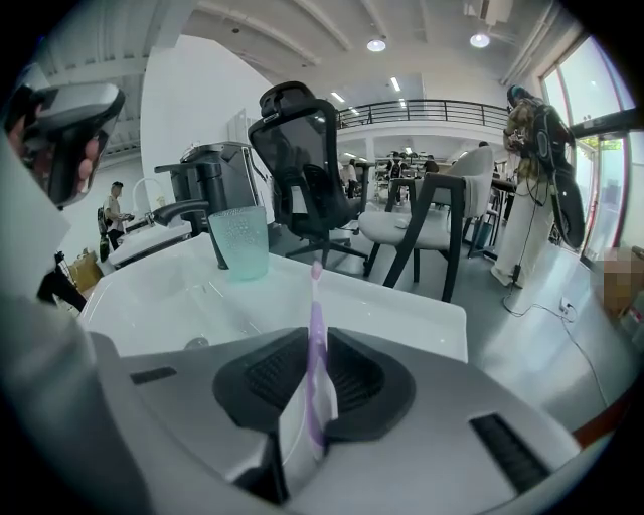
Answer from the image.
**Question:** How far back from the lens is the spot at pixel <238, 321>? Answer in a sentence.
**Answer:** Measured from the camera, the spot at pixel <238, 321> is 14.4 cm away.

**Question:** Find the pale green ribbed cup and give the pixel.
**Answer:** <239, 240>

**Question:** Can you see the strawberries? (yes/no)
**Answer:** No.

